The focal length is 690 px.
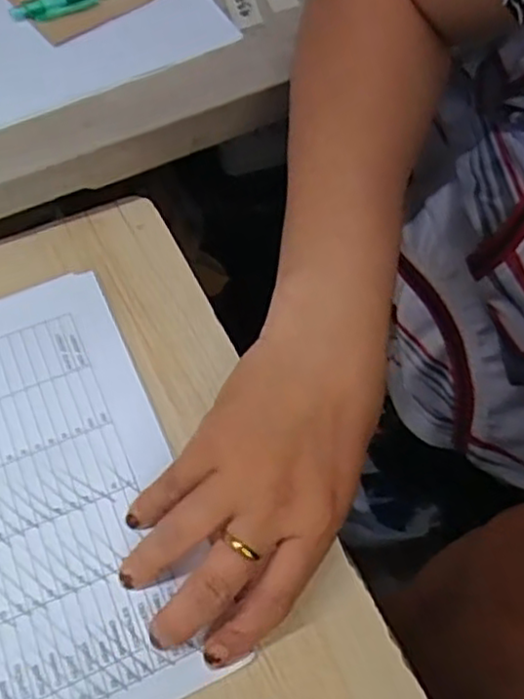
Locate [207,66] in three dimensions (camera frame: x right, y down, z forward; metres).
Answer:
(-0.033, -0.170, 0.398)

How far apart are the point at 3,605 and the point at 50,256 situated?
0.18 meters

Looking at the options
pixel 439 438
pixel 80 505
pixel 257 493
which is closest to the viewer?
pixel 257 493

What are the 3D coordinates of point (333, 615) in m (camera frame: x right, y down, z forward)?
(0.031, 0.117, 0.322)

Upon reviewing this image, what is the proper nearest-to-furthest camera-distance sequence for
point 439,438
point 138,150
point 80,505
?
1. point 80,505
2. point 138,150
3. point 439,438

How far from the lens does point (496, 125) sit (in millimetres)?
552

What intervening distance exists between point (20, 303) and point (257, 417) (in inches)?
6.43

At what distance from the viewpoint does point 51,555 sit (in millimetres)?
320

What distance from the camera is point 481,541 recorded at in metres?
0.46

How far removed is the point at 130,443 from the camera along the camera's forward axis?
0.35 m

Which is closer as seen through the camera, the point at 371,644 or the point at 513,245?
the point at 371,644

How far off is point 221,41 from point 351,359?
232mm

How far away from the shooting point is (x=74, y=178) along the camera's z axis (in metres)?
0.38

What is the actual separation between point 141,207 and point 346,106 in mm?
149

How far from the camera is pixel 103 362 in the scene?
1.197 ft

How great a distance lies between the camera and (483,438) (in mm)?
637

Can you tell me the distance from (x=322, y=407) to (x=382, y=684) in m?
0.12

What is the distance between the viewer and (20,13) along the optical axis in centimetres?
40.6

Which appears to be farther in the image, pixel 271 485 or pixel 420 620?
pixel 420 620

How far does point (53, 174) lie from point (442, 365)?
15.44 inches

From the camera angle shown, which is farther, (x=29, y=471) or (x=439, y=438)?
(x=439, y=438)

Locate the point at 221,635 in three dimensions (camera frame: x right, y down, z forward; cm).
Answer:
(-1.8, 11.7, 29.8)

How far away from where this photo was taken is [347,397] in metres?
0.30
